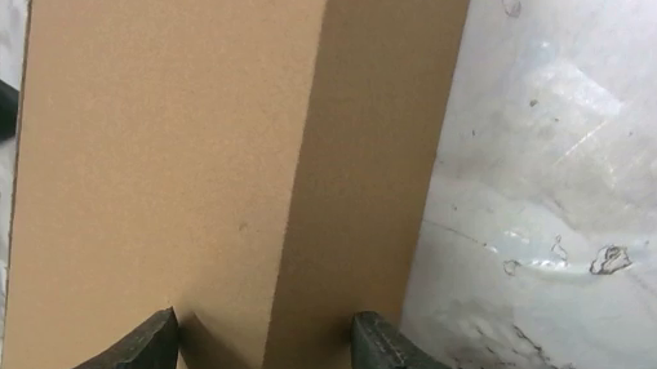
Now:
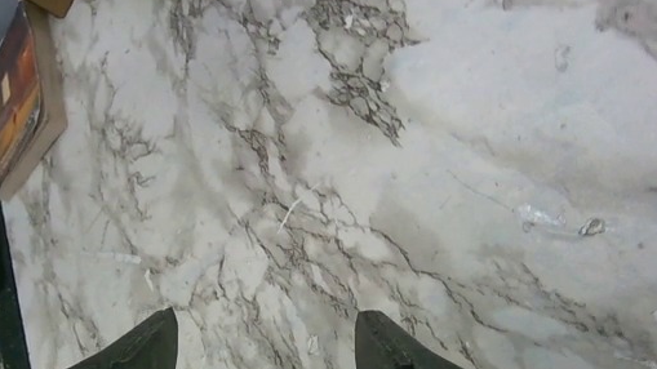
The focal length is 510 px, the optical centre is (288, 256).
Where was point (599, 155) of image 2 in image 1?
[598, 141]
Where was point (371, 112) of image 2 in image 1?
hidden
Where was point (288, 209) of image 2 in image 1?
hidden
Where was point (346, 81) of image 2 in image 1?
hidden
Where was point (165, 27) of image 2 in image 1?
hidden
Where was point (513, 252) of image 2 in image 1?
[496, 308]
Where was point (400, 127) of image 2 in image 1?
hidden
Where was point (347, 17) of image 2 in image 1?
hidden
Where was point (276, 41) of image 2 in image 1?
hidden
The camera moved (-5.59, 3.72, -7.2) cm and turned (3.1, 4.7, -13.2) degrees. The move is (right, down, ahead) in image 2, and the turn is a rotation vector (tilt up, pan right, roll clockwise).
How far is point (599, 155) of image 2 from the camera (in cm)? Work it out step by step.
Same point in image 1: (598, 141)
Lens distortion: small
With the camera's turn undone = (598, 141) rotated by (-3.1, -4.7, 13.2) degrees = (555, 239)
Parallax in y = 239 - 155 = 84 px
Pixels from centre = 239 - 256 = -17 px
Depth = (focal length * move down - pixels from centre * move ahead) / parallax = (510 * 3.72 - (-17) * (-7.2)) / 84 = (1897.2 - 122.4) / 84 = 1774.8 / 84 = 21.1 cm
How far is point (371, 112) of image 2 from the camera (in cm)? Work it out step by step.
Same point in image 1: hidden, so can't triangulate
Depth: about 28.2 cm
